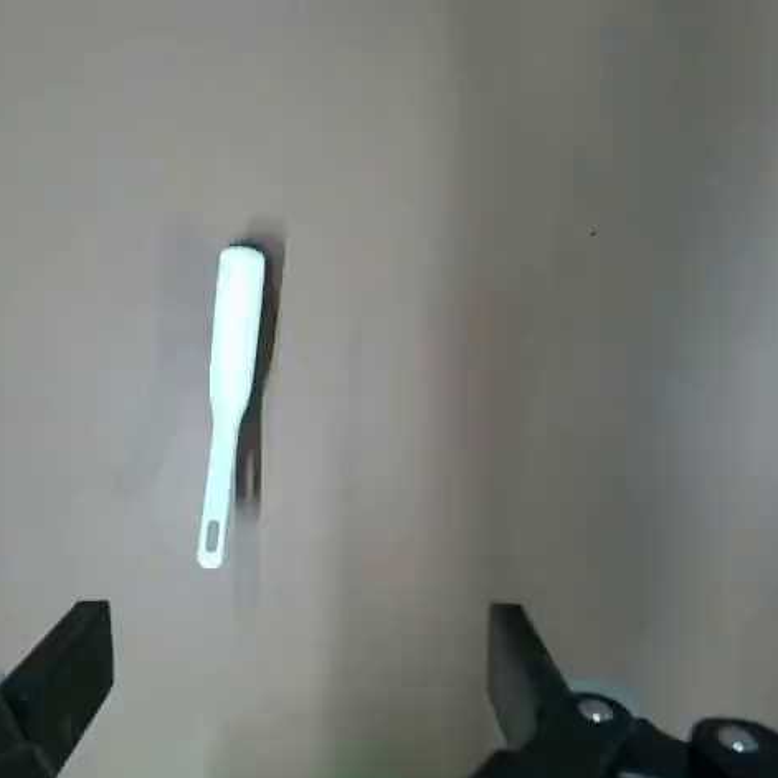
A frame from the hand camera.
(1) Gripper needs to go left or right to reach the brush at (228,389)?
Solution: Left.
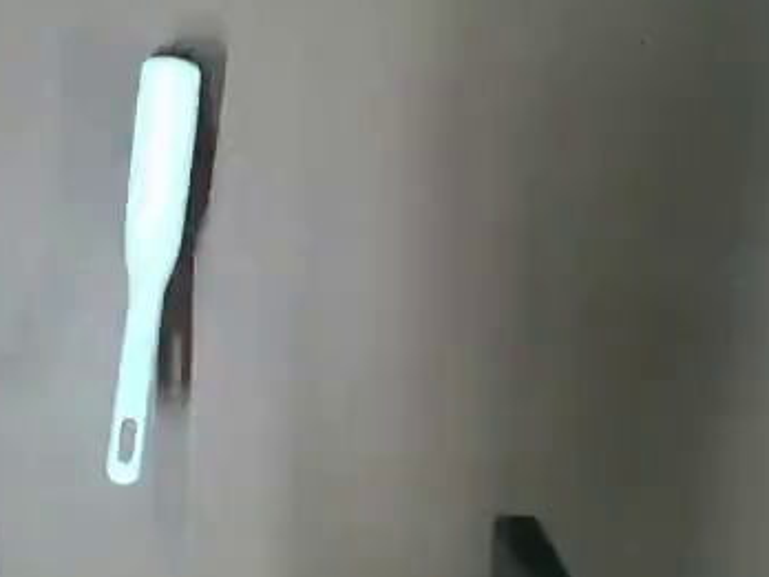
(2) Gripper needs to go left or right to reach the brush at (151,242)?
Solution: Left.
